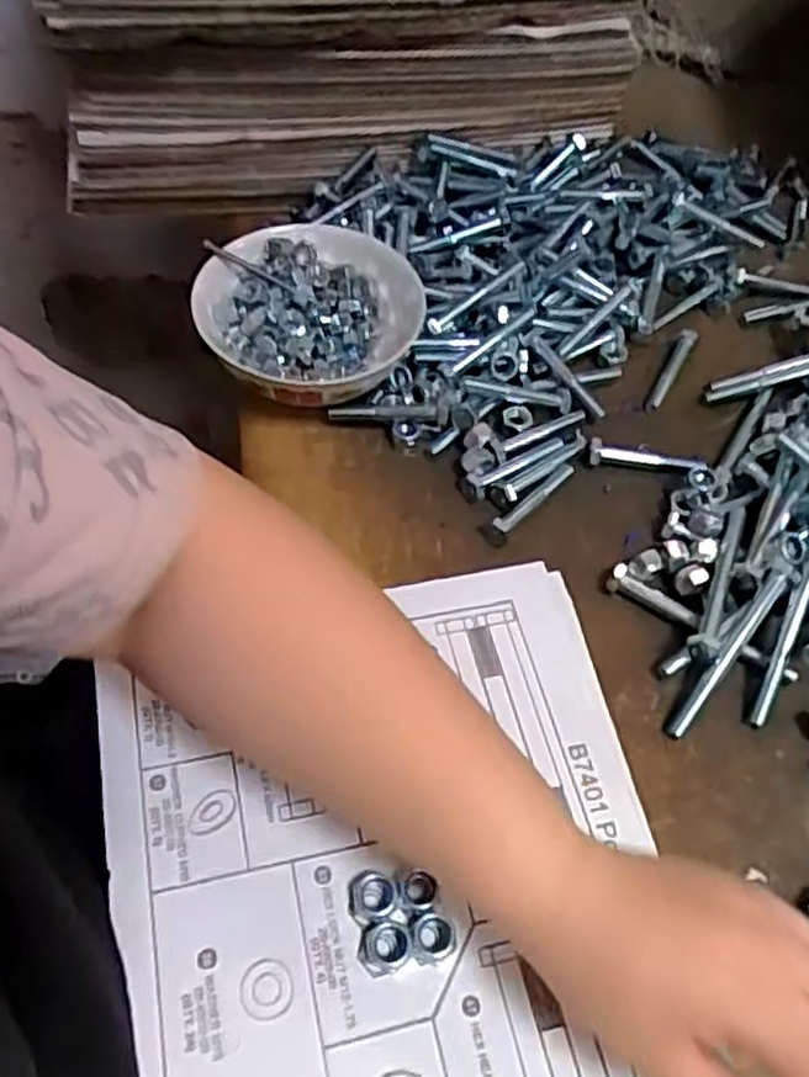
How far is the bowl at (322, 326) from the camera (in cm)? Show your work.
Edges: (190, 312), (426, 312)
True size ≈ 14.2 cm
Size in the image = 426 - 190 = 236 px
Focal length ≈ 850 px
Depth = focal length × true size / size in the image = 850 × 14.2 / 236 = 51.1 cm
